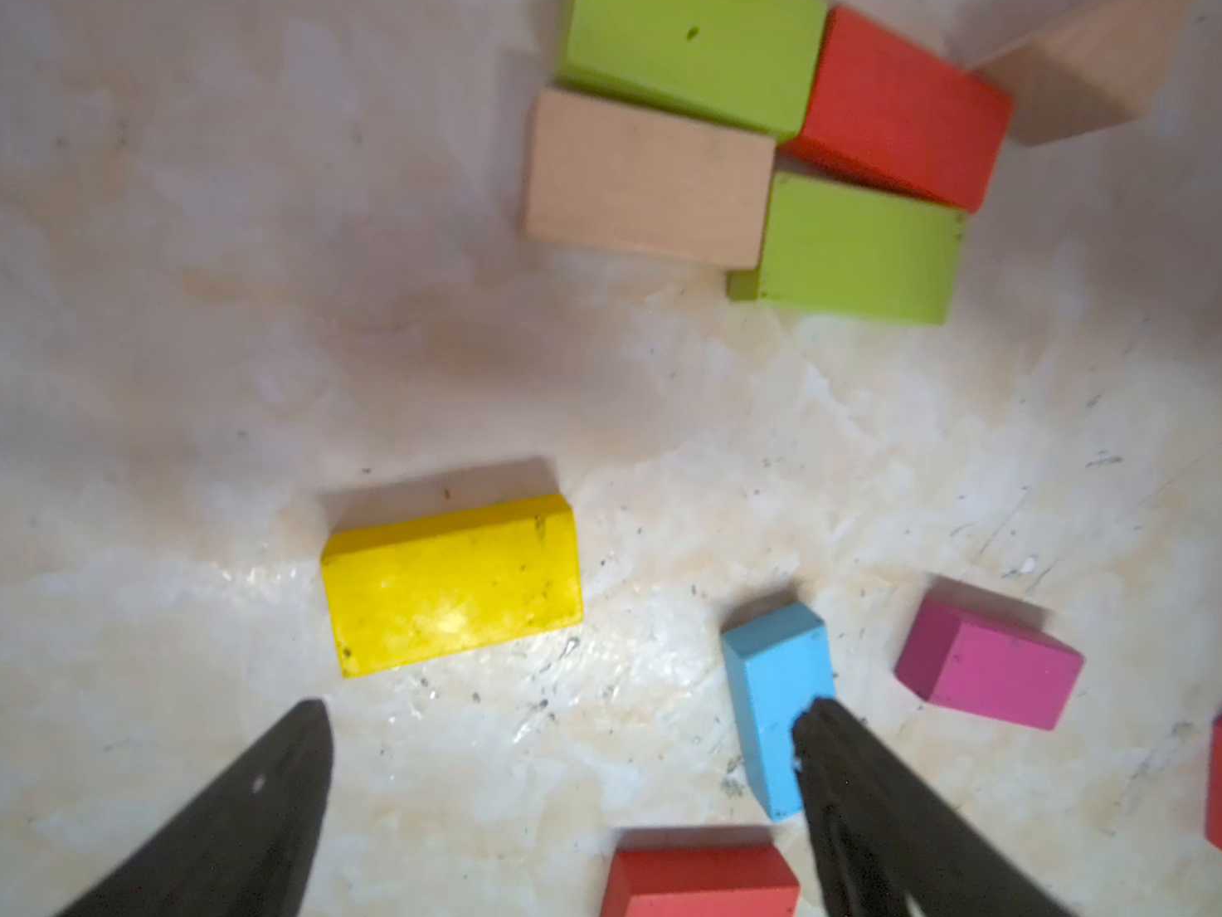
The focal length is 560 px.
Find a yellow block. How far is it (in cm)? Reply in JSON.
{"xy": [457, 582], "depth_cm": 13.5}
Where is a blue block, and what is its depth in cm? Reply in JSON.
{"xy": [778, 651], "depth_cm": 16.3}
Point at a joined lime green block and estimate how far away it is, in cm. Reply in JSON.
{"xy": [695, 36], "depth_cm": 12.7}
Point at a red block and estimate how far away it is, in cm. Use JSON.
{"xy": [905, 125], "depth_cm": 14.3}
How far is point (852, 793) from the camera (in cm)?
7.9
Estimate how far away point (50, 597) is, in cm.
12.9
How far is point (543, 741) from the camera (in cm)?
16.5
